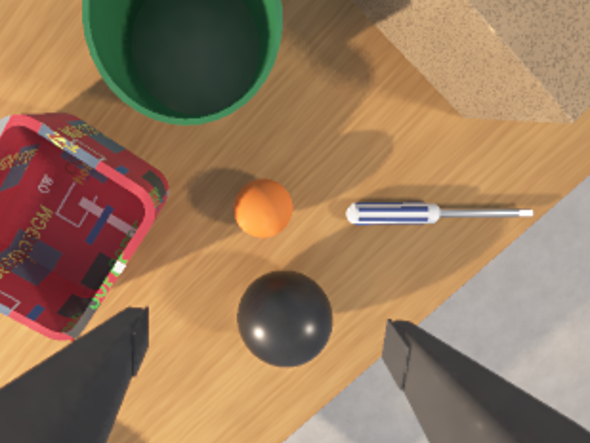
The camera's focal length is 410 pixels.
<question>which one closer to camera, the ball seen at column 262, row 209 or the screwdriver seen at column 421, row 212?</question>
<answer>ball</answer>
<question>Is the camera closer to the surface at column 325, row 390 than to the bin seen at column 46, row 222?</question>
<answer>nope</answer>
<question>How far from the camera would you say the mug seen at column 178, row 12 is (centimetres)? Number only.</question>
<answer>25.4</answer>
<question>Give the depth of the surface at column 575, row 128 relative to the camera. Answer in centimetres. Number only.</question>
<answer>32.5</answer>
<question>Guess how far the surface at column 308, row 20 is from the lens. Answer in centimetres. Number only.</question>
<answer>27.3</answer>
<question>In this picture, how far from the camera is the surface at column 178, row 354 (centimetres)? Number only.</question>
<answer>32.1</answer>
